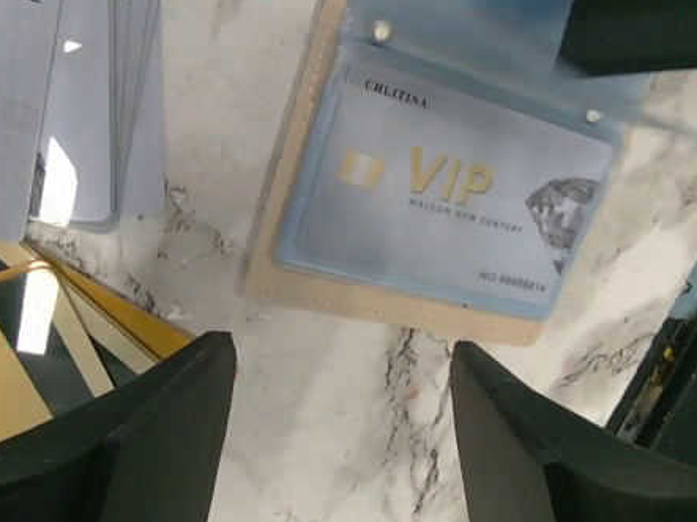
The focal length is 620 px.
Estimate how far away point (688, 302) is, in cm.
24.3
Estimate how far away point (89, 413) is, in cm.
9.4
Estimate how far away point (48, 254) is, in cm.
16.2
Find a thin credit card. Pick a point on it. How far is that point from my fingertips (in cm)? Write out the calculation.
Where the fingertips would meet: at (337, 358), depth ≈ 14.9 cm
Thin credit card: at (439, 193), depth ≈ 17.5 cm
Ahead = object depth − fingertip depth = 17.5 − 14.9 = 2.6 cm
Right of the fingertips ≈ 2.8 cm
Down from the fingertips ≈ -4.3 cm
Total distance = √(ahead² + right² + down²) = √(2.6² + 2.8² + (-4.3)²) = 5.8 cm
